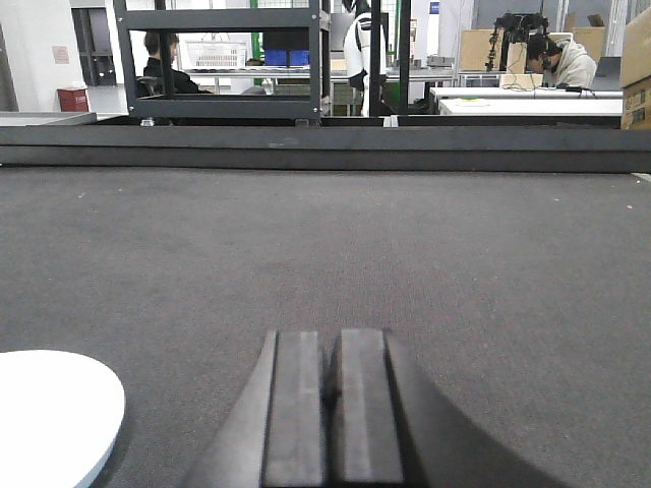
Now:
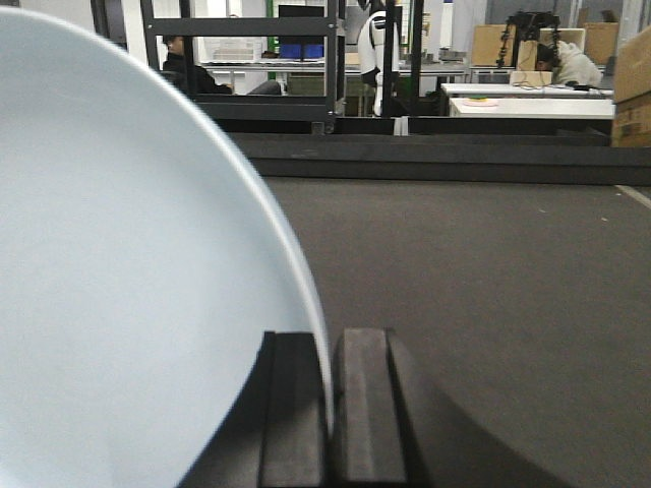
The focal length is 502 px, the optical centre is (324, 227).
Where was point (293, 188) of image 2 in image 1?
[271, 180]
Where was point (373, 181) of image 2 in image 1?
[362, 173]
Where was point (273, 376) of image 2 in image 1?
on the gripper
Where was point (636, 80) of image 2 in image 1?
[648, 60]
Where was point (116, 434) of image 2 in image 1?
out of view
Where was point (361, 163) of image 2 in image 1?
[348, 153]
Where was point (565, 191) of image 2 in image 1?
[577, 179]
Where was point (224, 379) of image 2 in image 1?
out of view
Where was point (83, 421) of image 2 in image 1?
out of view
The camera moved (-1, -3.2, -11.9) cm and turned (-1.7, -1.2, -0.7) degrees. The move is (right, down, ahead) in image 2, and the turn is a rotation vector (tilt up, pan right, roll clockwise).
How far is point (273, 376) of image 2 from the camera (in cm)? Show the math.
Match in image 1: it moves with the camera, so can't triangulate
Depth ~ 9.0 cm
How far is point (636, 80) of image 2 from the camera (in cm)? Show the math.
Match in image 1: (648, 60)
Lens distortion: small
With the camera's turn undone = (648, 60) rotated by (1.7, 1.2, 0.7) degrees = (669, 45)
Parallax in y = 45 - 80 = -35 px
Pixels from centre = 45 - 227 = -182 px
Depth = (focal length * move down - pixels from centre * move ahead) / parallax = (502 * (-3.2) - (-182) * (-11.9)) / (-35) = (-1606.4 - 2165.8) / (-35) = -3772.2 / (-35) = 107.8 cm
